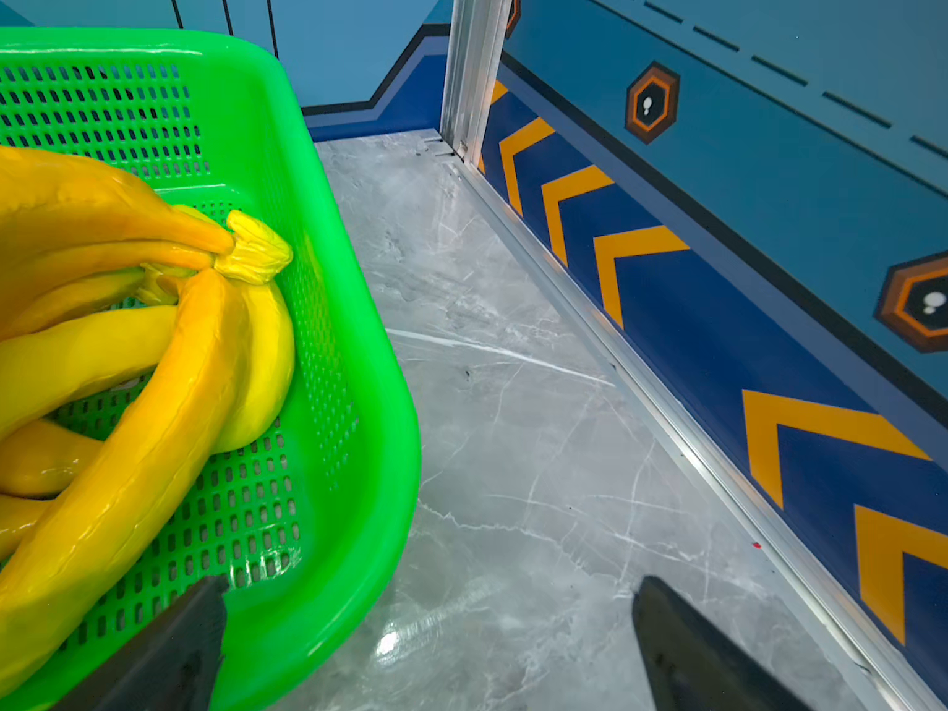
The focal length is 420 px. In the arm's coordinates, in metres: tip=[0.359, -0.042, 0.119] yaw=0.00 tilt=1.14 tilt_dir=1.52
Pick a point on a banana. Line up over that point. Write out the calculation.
Banana: pixel (98, 527)
Spot straight below the gripper: (406, 654)
Error right in the picture ≈ -0.115 m
Error up in the picture ≈ 0.029 m
Picture right, in the arm's axes = (cos(yaw), sin(yaw)) = (cos(0.00), sin(0.00)) = (1.000, 0.000)
Picture up, in the arm's axes = (-sin(yaw), cos(yaw)) = (0.000, 1.000)
Move = error right × picture right + error up × picture up = -0.115 × (1.000, 0.000) + 0.029 × (0.000, 1.000) = (-0.115, 0.029) m
New position = tip + move = (0.359, -0.042) + (-0.115, 0.029) = (0.244, -0.013) m
Distance to move = √((-0.115)² + 0.029²) = 0.119 m
Lined up before the move (within 0.02 m)? 0.119 ≥ 0.02, so no
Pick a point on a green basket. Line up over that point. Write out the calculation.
Green basket: pixel (172, 104)
Spot straight below the gripper: (406, 654)
Error right in the picture ≈ -0.185 m
Error up in the picture ≈ 0.299 m
Picture right, in the arm's axes = (cos(yaw), sin(yaw)) = (cos(0.00), sin(0.00)) = (1.000, 0.000)
Picture up, in the arm's axes = (-sin(yaw), cos(yaw)) = (0.000, 1.000)
Move = error right × picture right + error up × picture up = -0.185 × (1.000, 0.000) + 0.299 × (0.000, 1.000) = (-0.185, 0.299) m
New position = tip + move = (0.359, -0.042) + (-0.185, 0.299) = (0.174, 0.257) m
Distance to move = √((-0.185)² + 0.299²) = 0.352 m
Lined up before the move (within 0.02 m)? 0.352 ≥ 0.02, so no
